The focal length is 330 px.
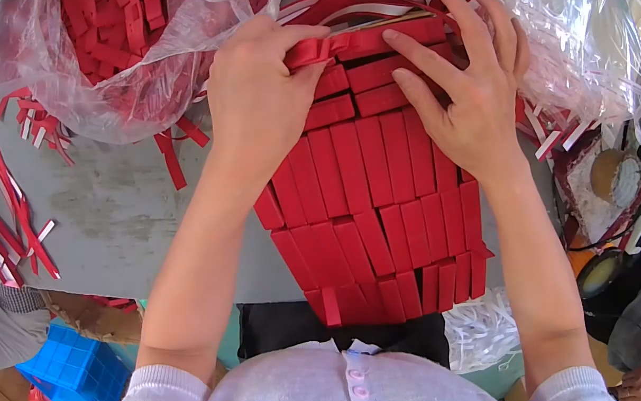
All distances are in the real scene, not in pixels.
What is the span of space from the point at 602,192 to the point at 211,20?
55.5 centimetres

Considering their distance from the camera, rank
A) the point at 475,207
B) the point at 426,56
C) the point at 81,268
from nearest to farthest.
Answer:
1. the point at 426,56
2. the point at 475,207
3. the point at 81,268

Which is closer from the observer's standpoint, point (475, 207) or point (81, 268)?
point (475, 207)

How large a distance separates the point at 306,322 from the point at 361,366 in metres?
0.18

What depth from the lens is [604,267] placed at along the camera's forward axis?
1.309 feet

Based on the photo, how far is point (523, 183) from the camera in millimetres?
234

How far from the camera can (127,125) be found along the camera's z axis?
265mm

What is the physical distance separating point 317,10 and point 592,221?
50.9 centimetres

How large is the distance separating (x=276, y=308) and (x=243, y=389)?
0.908 feet

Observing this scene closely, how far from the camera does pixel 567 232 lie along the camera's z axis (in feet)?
1.42

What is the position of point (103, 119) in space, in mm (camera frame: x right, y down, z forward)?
(-199, -76, 246)

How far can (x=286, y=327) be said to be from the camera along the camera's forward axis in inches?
17.16

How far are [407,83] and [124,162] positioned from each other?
0.36 m

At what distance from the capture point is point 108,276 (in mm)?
501

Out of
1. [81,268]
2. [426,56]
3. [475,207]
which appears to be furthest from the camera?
[81,268]

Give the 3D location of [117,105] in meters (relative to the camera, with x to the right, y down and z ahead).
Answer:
(-0.198, -0.094, 0.266)

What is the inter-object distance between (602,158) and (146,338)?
24.24 inches

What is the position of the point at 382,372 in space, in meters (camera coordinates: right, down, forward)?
(0.051, 0.143, 0.244)

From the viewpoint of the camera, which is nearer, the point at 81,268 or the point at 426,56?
the point at 426,56

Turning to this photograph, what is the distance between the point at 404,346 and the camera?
372 millimetres

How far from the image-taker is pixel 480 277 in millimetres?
373

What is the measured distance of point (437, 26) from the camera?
0.23 meters
